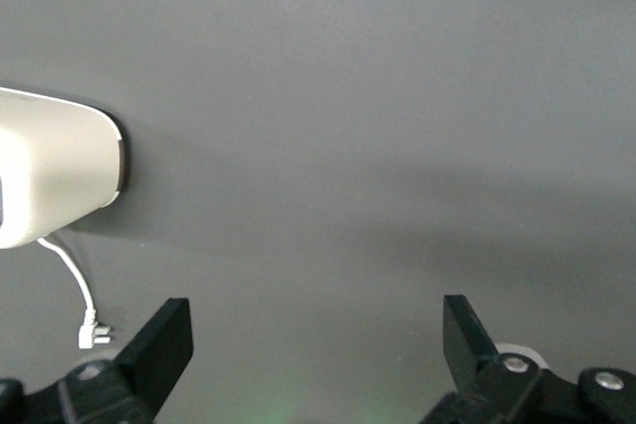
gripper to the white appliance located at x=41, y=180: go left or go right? left
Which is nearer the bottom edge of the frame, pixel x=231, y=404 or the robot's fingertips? pixel x=231, y=404
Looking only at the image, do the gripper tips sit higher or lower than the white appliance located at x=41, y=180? lower
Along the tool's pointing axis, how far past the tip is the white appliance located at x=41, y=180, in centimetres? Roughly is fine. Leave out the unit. 27
